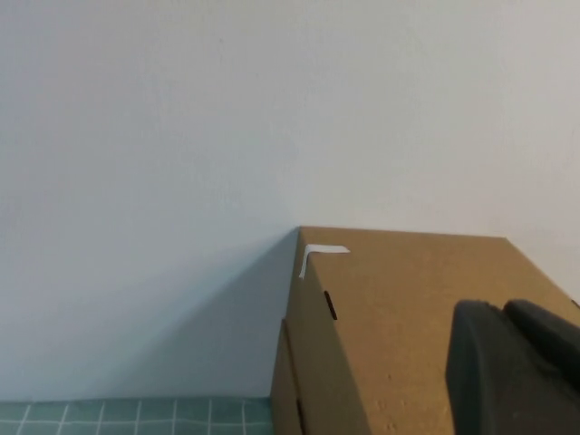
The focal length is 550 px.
How much distance lies between point (327,176) and point (329,61), point to point?
A: 0.214 m
B: 0.077 m
C: 0.128 m
C
Which is further off, point (38,28) or point (329,229)?
A: point (329,229)
B: point (38,28)
A
What is the distance between the pale wall at pixel (180,135) and point (437,16), measured point to point?
A: 0.285 m
B: 0.132 m
A
How far into the scene is point (429,217), counting from the camera?
A: 0.241 m
B: 0.668 m
C: 0.338 m
D: 0.475 m
B
is the pale wall at pixel (180,135) further away than 1 m from cam
A: Yes
B: No
B
Give the depth of point (327,176) relative to the camera.
A: 0.622 m
B: 0.220 m
C: 0.370 m
A
Is the separation between point (329,61) and the camera under 0.35 m?
A: Yes
B: No
B
